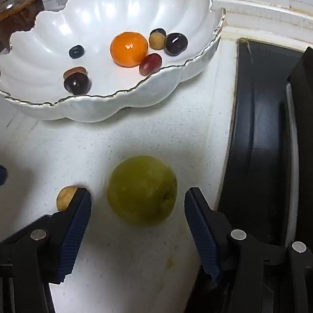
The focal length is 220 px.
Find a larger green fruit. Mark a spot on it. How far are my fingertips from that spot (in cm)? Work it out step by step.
Where the fingertips would meet: at (138, 193), depth ≈ 12.9 cm
Larger green fruit: at (142, 189), depth ≈ 12.5 cm
Forward = object depth - fingertip depth = 12.5 - 12.9 = -0.4 cm
Right of the fingertips ≈ 0.2 cm
Down from the fingertips ≈ -0.3 cm
Distance = sqrt(forward^2 + right^2 + down^2) = sqrt((-0.4)^2 + 0.2^2 + (-0.3)^2) = 0.5 cm
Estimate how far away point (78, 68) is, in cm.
24.9
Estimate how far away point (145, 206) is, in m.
0.123
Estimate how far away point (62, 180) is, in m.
0.189
